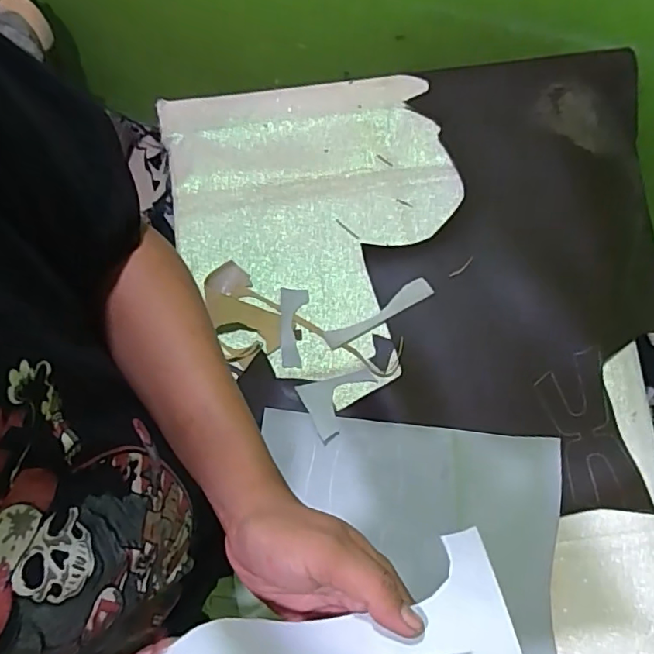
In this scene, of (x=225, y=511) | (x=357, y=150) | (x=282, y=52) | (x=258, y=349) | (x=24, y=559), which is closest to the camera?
(x=24, y=559)

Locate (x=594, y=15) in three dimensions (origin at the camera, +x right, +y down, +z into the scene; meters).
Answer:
(0.426, -0.490, 0.930)

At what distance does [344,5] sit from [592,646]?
3.638 feet

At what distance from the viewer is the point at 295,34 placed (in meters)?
1.167

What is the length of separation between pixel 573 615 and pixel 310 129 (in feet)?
2.420

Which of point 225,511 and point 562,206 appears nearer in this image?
point 225,511

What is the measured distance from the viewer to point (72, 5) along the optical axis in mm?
1254

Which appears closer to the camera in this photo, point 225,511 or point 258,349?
point 225,511

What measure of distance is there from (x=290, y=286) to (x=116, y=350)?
0.394 m

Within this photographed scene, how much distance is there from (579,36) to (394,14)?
0.323 metres

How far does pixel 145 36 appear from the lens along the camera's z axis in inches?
50.62

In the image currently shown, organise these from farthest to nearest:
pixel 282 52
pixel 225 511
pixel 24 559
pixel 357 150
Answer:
pixel 282 52
pixel 357 150
pixel 225 511
pixel 24 559

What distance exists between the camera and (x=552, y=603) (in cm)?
65.2

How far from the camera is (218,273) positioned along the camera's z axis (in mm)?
770

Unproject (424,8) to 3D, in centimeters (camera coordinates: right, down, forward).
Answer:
(17.1, -55.3, 102.7)

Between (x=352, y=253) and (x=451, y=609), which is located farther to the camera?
(x=352, y=253)

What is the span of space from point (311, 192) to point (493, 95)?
290 millimetres

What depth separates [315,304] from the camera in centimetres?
75.9

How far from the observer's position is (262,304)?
2.488ft

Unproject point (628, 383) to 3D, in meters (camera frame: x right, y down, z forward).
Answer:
(0.392, 0.076, 0.715)

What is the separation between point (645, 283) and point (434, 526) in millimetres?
433

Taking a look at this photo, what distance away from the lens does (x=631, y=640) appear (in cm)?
62.1

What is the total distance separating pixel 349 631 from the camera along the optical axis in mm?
291
